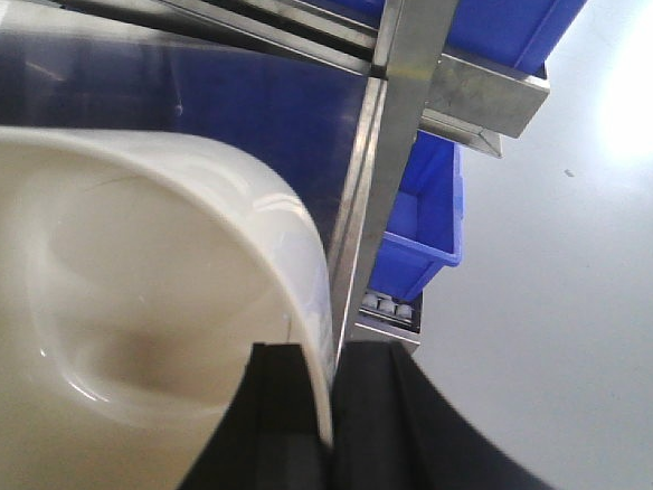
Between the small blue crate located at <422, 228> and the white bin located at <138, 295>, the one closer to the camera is the white bin.
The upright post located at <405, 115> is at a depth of 57.0 centimeters.
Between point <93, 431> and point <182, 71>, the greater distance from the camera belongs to point <182, 71>.
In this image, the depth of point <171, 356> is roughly 18.2 centimeters.
